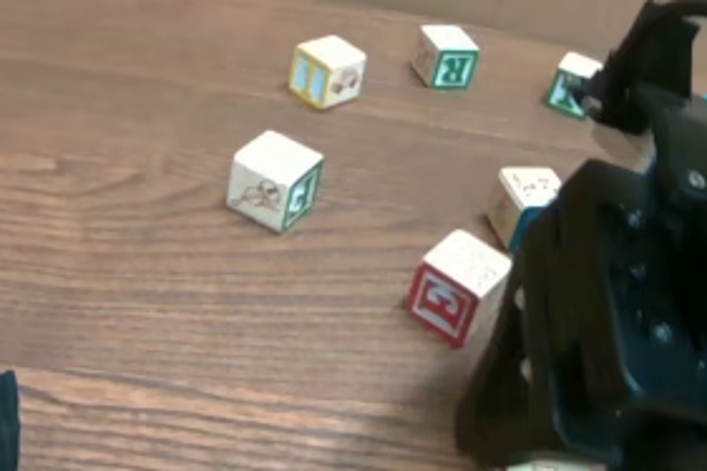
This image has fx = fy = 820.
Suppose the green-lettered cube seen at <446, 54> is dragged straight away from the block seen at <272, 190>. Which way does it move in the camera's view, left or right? right
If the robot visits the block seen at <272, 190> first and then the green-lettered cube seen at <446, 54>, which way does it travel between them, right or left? right
